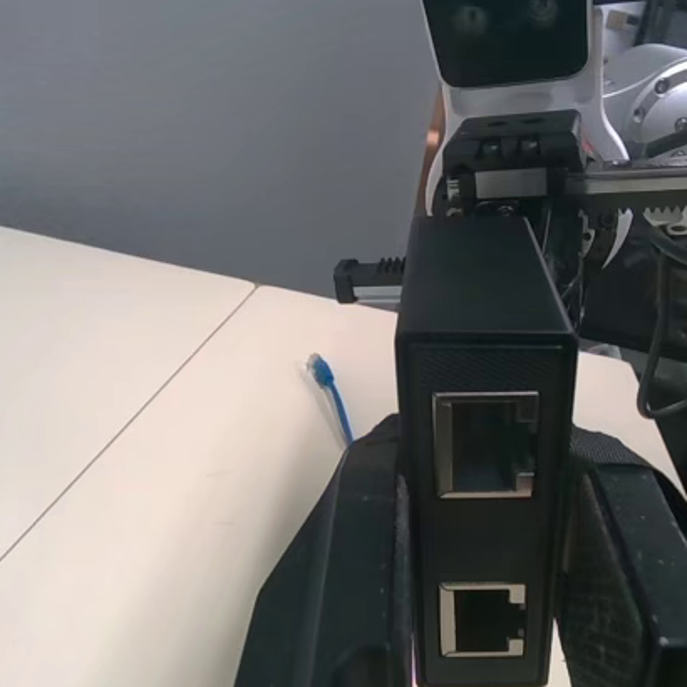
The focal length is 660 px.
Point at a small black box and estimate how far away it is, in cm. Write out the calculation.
Position in the image: (485, 340)
Endpoints: (404, 453), (567, 453)
Apparent size = 567 - 404 = 163 px
True size ≈ 1.9 cm
Distance from the camera = focal length · true size / apparent size = 660 · 1.9 / 163 = 7.7 cm
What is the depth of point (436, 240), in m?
0.110
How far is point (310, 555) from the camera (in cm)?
6.7
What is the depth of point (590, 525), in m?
0.073
